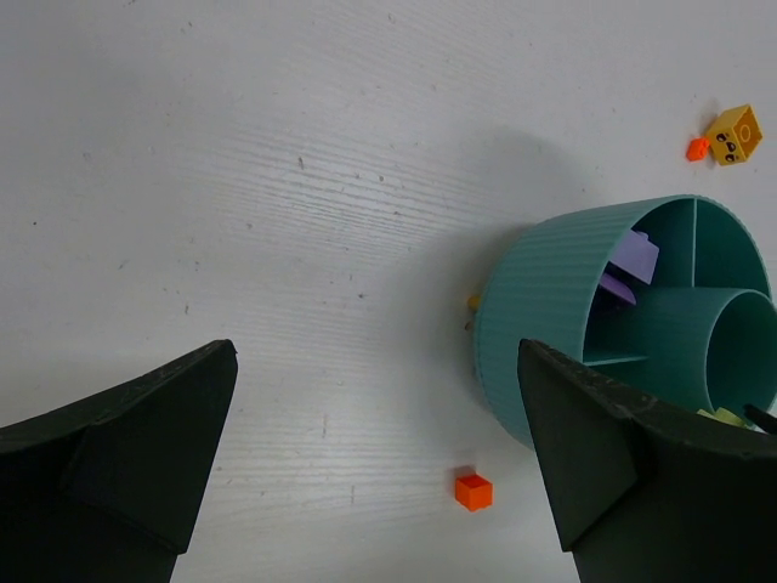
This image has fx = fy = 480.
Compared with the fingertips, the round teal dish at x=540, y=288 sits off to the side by 7.2 cm right.
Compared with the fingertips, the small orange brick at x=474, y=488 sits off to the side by 5.3 cm right.
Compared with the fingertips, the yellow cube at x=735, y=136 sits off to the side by 26.5 cm right.
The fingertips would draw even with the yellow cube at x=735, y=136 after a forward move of 23.5 cm.
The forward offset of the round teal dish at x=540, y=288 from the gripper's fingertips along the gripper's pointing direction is 5.4 cm.
